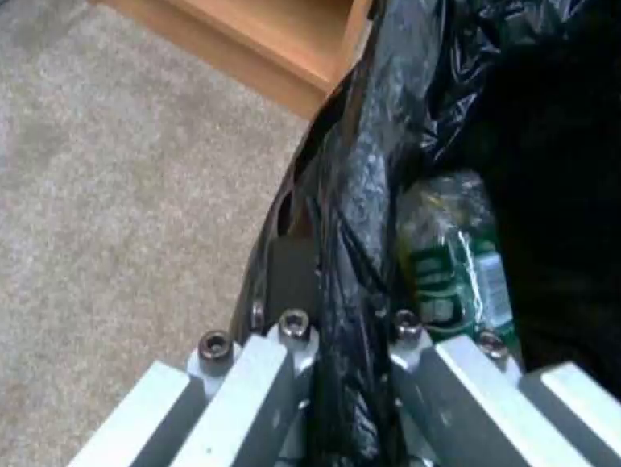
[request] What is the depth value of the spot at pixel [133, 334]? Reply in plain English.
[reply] The estimated depth of the spot at pixel [133, 334] from the camera is 14.5 inches.
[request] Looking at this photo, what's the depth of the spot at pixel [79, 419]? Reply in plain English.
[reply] Looking through the camera, the spot at pixel [79, 419] is about 12.8 inches away.
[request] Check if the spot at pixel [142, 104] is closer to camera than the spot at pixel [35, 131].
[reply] Nope.
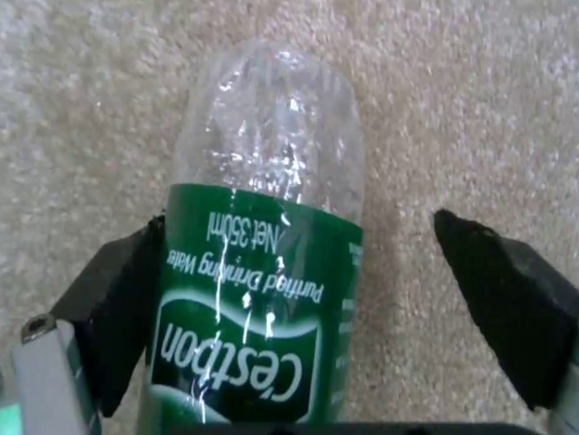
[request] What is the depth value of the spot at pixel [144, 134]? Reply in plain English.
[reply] The estimated depth of the spot at pixel [144, 134] from the camera is 5.5 inches.
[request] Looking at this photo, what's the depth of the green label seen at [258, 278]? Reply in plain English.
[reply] Looking through the camera, the green label seen at [258, 278] is about 3.2 inches away.
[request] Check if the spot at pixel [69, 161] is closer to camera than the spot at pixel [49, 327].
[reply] Nope.
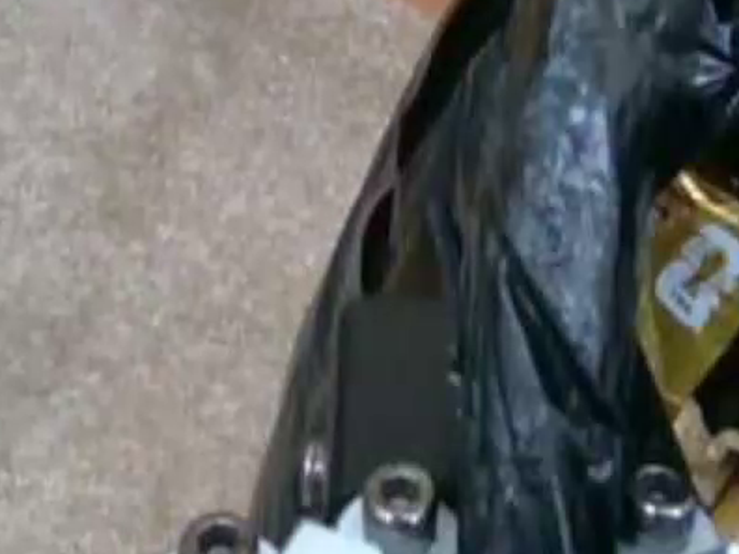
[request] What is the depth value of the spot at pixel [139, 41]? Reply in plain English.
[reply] The estimated depth of the spot at pixel [139, 41] from the camera is 20.8 inches.
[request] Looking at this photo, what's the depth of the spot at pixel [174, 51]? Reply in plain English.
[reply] Looking through the camera, the spot at pixel [174, 51] is about 20.9 inches away.
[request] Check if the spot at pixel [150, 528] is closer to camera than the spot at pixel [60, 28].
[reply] Yep.
